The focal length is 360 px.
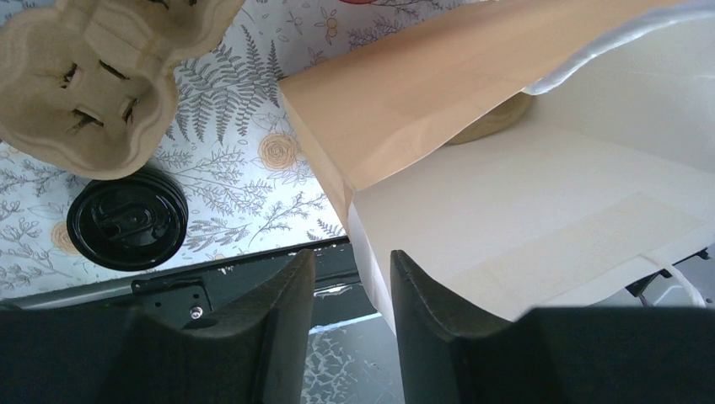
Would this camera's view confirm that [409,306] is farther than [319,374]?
No

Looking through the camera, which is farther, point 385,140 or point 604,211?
point 604,211

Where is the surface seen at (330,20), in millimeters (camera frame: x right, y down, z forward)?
(-28, -175, 340)

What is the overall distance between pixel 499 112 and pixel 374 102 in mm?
220

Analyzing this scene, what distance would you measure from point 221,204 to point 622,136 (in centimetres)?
36.5

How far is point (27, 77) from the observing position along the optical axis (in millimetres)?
244

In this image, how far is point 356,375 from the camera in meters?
0.542

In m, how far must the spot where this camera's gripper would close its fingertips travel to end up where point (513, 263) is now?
0.116

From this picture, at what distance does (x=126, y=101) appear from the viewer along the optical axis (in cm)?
29.3

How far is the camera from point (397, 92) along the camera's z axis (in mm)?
173

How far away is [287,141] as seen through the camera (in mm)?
375

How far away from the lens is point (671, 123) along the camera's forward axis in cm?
23.3

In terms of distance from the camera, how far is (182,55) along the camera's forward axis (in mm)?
259

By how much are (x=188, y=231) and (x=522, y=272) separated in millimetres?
328

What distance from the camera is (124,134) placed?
29.7 centimetres

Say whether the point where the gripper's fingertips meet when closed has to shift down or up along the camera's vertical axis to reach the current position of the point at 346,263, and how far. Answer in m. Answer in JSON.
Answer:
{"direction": "down", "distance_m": 0.053}

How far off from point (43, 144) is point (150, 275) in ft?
0.610

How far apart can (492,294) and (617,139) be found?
0.175 metres

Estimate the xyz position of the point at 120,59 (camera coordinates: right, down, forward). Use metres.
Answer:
(-0.166, -0.102, 0.249)

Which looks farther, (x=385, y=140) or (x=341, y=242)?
(x=341, y=242)

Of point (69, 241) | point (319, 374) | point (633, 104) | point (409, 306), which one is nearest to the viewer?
point (409, 306)

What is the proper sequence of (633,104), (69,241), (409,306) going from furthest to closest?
(69,241)
(633,104)
(409,306)

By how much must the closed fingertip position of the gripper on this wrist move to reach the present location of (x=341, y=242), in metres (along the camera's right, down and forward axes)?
(-0.019, 0.026, 0.296)

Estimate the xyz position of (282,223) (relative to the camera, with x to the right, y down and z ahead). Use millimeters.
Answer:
(-87, 20, 411)

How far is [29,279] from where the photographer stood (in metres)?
0.358

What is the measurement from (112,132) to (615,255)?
1.225ft

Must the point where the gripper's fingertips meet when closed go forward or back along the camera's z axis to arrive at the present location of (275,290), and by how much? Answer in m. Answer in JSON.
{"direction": "back", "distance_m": 0.053}
